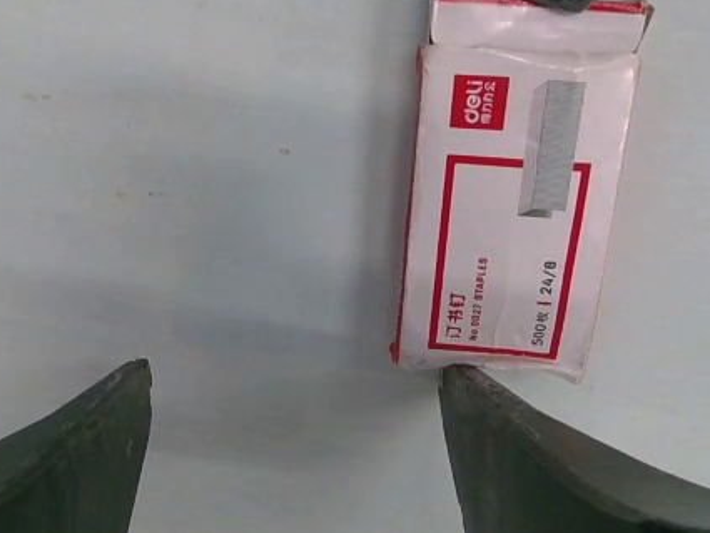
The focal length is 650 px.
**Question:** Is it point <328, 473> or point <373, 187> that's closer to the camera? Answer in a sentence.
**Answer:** For point <328, 473> versus point <373, 187>, closer to the camera is point <373, 187>.

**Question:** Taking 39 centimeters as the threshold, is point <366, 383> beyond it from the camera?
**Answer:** no

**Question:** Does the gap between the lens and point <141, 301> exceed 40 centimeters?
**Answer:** no

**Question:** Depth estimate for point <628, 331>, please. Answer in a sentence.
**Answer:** Point <628, 331> sits 14.7 centimeters from the camera.

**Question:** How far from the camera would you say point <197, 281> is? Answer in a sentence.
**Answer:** Relative to the camera, point <197, 281> sits at a depth of 15.4 centimeters.

